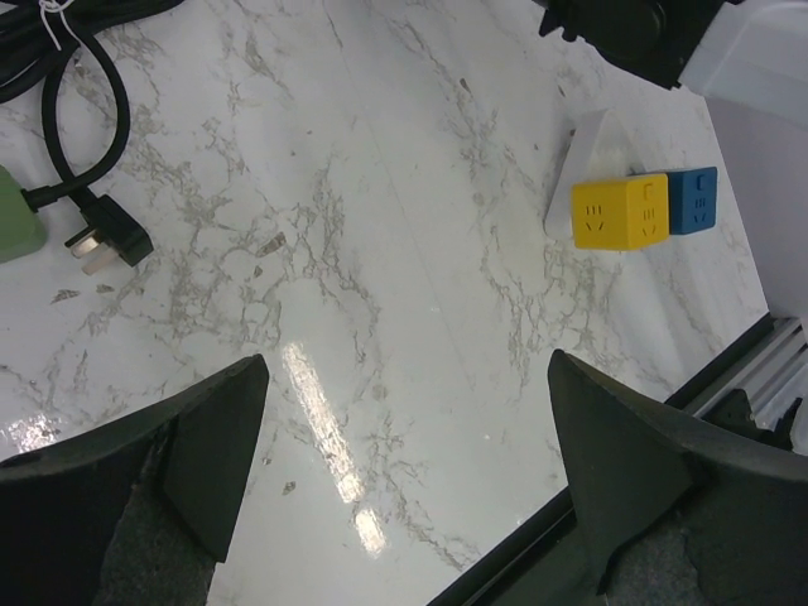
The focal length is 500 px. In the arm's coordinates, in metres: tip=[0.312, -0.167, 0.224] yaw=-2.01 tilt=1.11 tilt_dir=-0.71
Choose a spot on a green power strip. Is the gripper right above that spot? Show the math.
Green power strip: pixel (23, 236)
Where the gripper would land: (259, 378)
Error right in the picture ≈ -0.132 m
Error up in the picture ≈ 0.071 m
Picture right, in the arm's axes = (cos(yaw), sin(yaw)) = (cos(-2.01), sin(-2.01)) = (-0.425, -0.905)
Picture up, in the arm's axes = (-sin(yaw), cos(yaw)) = (0.905, -0.425)
Move = error right · picture right + error up · picture up = -0.132 · (-0.425, -0.905) + 0.071 · (0.905, -0.425) = (0.120, 0.089) m
Target = tip + move = (0.312, -0.167) + (0.120, 0.089) = (0.432, -0.078) m
Distance to move = √(0.120² + 0.089²) = 0.149 m
Lined up (within 0.02 m)? 0.149 ≥ 0.02, so no
